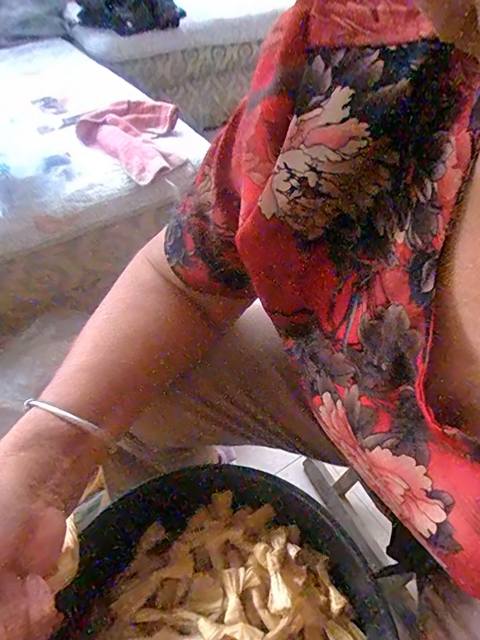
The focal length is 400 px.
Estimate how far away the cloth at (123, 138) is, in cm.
76.4
